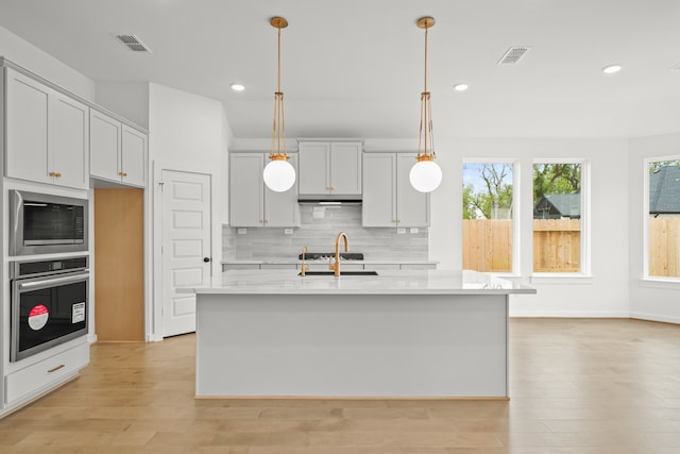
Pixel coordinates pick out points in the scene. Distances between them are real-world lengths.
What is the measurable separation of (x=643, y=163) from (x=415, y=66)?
3.93 m

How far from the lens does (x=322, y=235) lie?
593 centimetres

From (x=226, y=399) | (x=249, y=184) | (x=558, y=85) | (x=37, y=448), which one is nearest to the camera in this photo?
(x=37, y=448)

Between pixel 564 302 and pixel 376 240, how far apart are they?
9.32 feet

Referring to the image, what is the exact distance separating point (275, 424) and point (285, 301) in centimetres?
80

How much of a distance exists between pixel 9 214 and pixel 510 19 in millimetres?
3816

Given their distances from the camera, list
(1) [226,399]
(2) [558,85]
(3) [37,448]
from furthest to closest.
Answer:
1. (2) [558,85]
2. (1) [226,399]
3. (3) [37,448]

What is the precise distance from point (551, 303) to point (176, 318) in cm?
507

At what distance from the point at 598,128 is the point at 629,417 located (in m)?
4.27

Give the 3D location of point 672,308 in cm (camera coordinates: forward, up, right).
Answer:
(548, -110, 446)

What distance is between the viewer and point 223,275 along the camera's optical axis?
10.6 feet

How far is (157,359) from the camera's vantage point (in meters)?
3.89

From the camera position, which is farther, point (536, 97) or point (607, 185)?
point (607, 185)

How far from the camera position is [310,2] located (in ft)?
9.64

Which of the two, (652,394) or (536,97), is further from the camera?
(536,97)

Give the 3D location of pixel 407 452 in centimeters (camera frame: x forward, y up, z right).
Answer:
(223, -123, 37)

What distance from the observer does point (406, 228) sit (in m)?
5.87

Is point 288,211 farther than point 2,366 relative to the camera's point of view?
Yes

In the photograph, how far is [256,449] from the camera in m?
2.27

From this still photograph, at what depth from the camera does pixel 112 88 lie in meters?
4.50

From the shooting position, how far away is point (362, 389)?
9.66 ft

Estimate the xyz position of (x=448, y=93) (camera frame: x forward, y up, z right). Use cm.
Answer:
(487, 160, 130)

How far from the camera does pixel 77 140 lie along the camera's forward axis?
332 cm
